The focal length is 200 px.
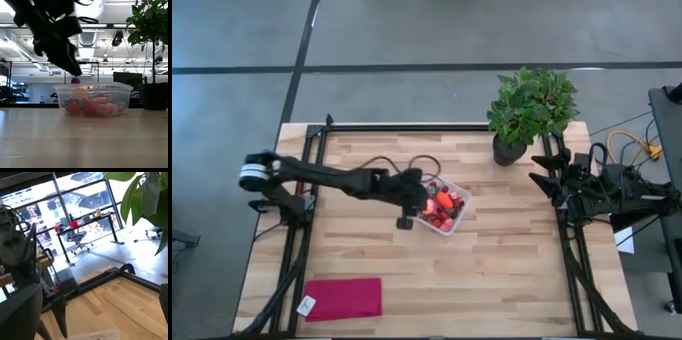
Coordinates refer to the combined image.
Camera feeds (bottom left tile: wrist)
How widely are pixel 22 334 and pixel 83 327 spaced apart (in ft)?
1.842

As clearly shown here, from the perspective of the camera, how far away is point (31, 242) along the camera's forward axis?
1.346 feet

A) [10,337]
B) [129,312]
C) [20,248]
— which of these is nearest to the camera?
[10,337]

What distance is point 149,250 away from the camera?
3.925 meters

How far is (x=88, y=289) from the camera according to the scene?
851 millimetres

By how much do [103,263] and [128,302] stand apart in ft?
11.239

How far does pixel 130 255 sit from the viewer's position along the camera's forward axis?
4.017 meters

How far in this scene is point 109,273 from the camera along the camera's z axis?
0.914 meters

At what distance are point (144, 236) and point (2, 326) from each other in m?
5.078

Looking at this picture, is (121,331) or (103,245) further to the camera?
(103,245)

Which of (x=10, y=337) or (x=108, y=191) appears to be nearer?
(x=10, y=337)

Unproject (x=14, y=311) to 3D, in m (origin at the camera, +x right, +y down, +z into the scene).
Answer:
(-0.025, 0.020, 0.072)

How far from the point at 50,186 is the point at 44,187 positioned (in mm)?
138

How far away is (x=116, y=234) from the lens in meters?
5.131

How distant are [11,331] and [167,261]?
339.4 centimetres

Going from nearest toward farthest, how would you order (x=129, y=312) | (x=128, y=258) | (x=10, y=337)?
(x=10, y=337) → (x=129, y=312) → (x=128, y=258)

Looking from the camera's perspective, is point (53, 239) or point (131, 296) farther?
point (53, 239)

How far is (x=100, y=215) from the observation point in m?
4.869

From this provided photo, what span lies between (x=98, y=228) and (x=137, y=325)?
178.51 inches

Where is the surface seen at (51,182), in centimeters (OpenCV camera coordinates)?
(-73.1, -165.6, 450.9)

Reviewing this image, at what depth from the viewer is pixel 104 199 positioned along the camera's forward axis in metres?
4.880

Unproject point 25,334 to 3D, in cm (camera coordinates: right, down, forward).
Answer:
(-2.4, 3.3, 8.2)

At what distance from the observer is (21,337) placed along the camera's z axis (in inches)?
3.06
